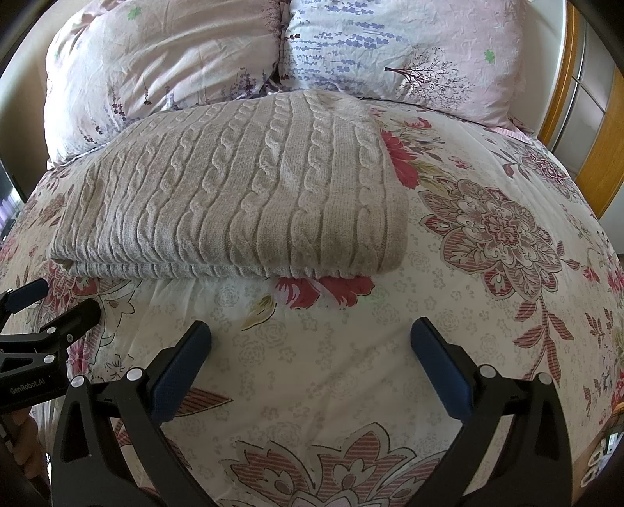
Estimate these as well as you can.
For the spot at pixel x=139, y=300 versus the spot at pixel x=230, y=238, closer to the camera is the spot at pixel x=230, y=238.
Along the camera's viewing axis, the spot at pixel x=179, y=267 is one hundred twenty-one millimetres out.
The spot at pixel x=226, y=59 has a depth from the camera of two hundred twenty-five millimetres.
